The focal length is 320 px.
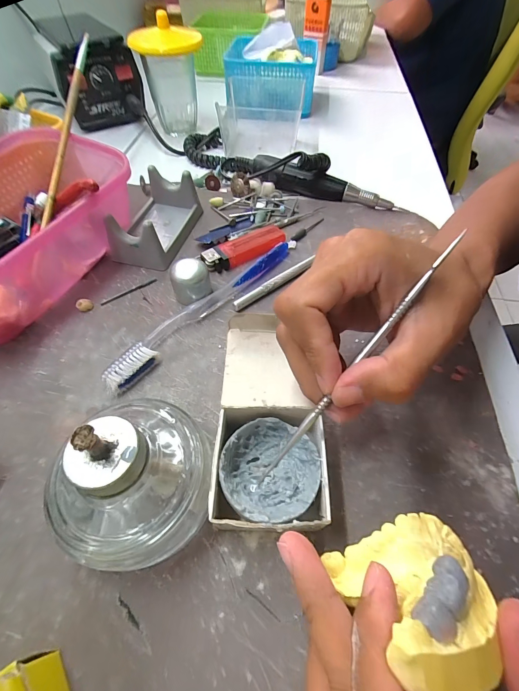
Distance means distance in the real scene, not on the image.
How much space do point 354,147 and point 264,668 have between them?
2.802ft

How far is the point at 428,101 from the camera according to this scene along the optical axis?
3.097 ft

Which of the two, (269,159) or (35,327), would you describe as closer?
(35,327)

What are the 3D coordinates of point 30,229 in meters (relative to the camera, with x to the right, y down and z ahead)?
(-0.195, -0.099, 0.270)

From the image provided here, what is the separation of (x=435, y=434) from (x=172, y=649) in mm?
177

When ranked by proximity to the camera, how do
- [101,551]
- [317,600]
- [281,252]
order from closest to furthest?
1. [317,600]
2. [101,551]
3. [281,252]

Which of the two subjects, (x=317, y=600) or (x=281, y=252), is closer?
(x=317, y=600)

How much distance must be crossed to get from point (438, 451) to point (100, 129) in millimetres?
556

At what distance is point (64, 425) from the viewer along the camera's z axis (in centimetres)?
20.0

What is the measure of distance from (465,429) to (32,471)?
262 mm

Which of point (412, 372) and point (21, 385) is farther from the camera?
point (21, 385)

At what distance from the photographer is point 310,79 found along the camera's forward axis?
438 mm

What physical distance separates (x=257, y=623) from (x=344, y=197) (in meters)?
0.356

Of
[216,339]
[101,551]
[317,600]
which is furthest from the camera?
[216,339]

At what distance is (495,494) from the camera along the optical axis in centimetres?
17.8

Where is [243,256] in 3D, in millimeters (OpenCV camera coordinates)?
(-14, -79, 283)

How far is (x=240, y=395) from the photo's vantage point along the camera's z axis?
0.564 ft

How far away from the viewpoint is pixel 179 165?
403 mm

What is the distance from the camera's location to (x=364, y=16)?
59.6 cm

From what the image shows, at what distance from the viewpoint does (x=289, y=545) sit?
0.125 meters

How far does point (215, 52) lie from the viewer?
54.7 centimetres

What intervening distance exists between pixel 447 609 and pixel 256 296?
20.8 centimetres

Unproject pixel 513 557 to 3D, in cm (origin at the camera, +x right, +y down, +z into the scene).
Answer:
(12.9, 10.7, 16.1)
